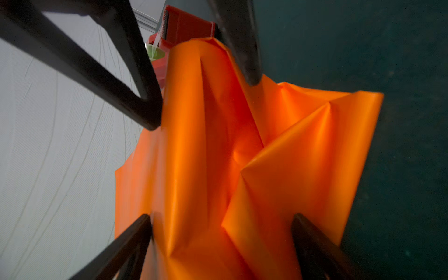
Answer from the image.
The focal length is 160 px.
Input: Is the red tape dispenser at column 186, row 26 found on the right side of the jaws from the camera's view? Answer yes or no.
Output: no
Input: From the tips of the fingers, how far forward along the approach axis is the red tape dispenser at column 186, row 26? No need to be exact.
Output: 15 centimetres
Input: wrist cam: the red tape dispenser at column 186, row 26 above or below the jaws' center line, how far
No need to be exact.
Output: up by 11 centimetres
